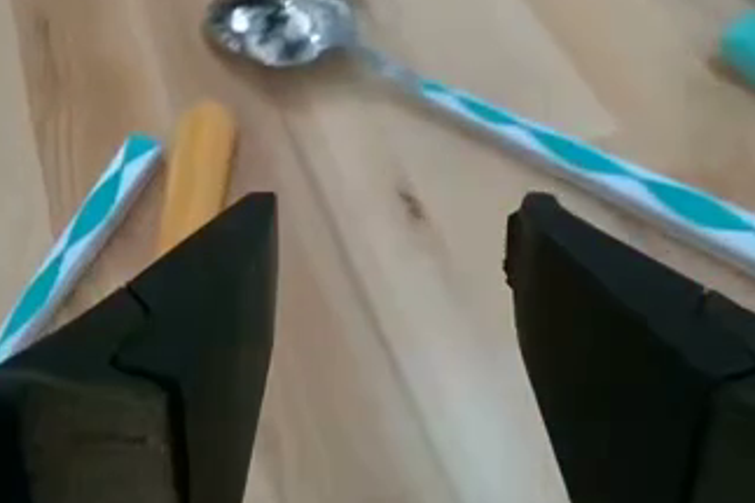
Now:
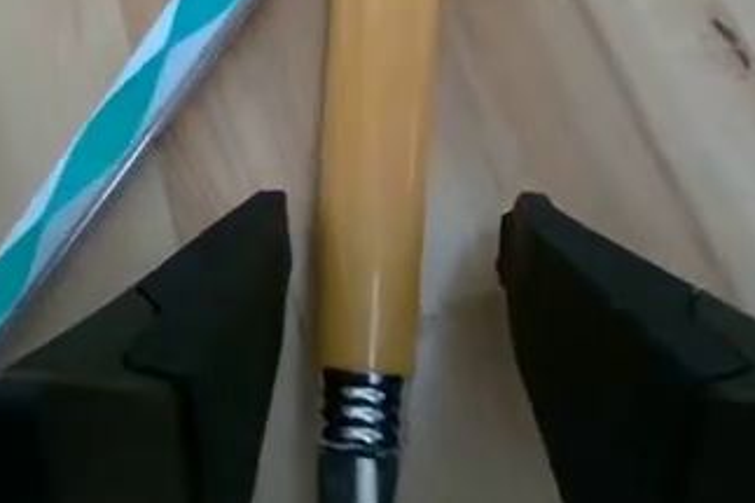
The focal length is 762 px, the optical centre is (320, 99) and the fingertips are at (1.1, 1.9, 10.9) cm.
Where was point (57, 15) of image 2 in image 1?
[14, 236]
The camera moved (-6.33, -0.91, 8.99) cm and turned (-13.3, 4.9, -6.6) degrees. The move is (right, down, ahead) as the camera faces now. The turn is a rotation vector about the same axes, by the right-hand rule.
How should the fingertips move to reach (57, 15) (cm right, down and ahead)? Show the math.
Same point in image 1: (14, 236)
Lens distortion: small
With the camera's turn undone = (14, 236) rotated by (13.3, -4.9, 6.6) degrees = (-65, 19)
Disparity in x = -65 − 57 = -122 px
Pixels from centre = -65 − 320 = -385 px
Depth = (focal length × move right − pixels from centre × move ahead) ÷ disparity = (762 × (-6.33) − (-385) × 8.99) ÷ (-122) = (-4823.46 − (-3461.15)) ÷ (-122) = -1362.31 ÷ (-122) = 11.2 cm
Right of the camera = (x − centre x) × depth ÷ focal length = (57 − 320) × 11.2 ÷ 762 = -3.9 cm
Down from the camera = (y − centre y) × depth ÷ focal length = (15 − 99) × 11.2 ÷ 762 = -1.2 cm
From the fingertips = (right, down, depth) − fingertips = (-3.9, -1.2, 11.2) − (1.1, 1.9, 10.9) = (-5.0, -3.1, 0.3) cm
If I closed now, would that point be between the fingertips? no
